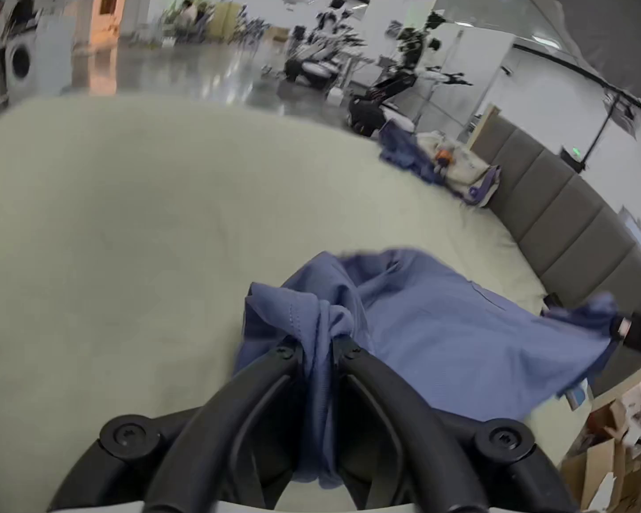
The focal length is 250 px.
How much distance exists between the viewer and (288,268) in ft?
0.99

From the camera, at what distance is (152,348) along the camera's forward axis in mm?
183

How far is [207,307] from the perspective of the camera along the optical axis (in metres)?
0.23

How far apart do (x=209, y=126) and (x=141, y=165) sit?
20.2 centimetres

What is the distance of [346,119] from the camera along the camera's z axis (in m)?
2.42

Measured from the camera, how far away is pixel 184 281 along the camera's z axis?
0.23 meters

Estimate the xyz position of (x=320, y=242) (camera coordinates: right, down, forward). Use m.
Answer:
(-0.001, -0.019, 0.350)

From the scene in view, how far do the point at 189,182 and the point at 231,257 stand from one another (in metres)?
0.15

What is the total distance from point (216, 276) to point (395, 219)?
13.79 inches

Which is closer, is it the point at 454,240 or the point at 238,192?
the point at 238,192

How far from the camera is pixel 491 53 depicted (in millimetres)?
1809

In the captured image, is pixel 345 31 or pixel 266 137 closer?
pixel 266 137

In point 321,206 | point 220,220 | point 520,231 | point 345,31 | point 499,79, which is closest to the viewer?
point 220,220

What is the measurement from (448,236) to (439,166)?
40.1cm

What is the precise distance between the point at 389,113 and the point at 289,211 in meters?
2.23

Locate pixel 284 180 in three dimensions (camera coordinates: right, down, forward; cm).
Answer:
(-6.2, -12.9, 41.5)

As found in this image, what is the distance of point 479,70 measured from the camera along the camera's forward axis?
6.616 feet

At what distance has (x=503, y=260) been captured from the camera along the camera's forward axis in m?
0.57

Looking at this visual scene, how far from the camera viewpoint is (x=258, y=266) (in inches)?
11.22

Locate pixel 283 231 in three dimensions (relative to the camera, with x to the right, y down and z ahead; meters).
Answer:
(-0.050, -0.034, 0.337)

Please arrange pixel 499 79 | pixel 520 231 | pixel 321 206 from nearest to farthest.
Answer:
pixel 321 206 → pixel 520 231 → pixel 499 79

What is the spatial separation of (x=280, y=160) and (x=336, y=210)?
15.4 centimetres

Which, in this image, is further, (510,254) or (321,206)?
(510,254)
